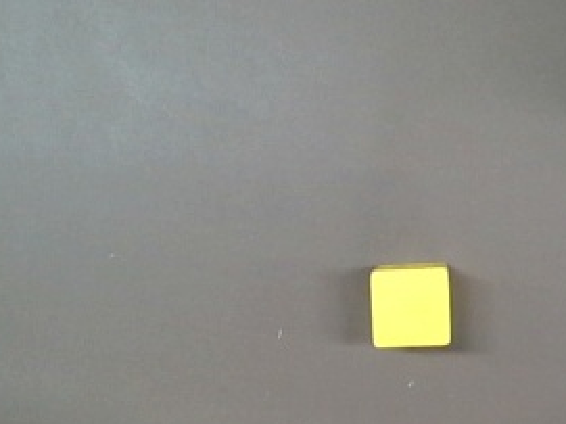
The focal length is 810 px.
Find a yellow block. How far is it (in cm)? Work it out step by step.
Pixel: (410, 295)
Opposite edges: (409, 266), (413, 346)
Apparent size = √((413 − 409)² + (346 − 266)²) = 80 px
Physical size ≈ 5.1 cm
Distance from the camera = focal length × physical size / apparent size = 810 × 5.1 / 80 = 51.6 cm
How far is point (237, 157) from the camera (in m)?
0.56
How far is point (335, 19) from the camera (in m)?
0.55
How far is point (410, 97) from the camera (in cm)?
54.8
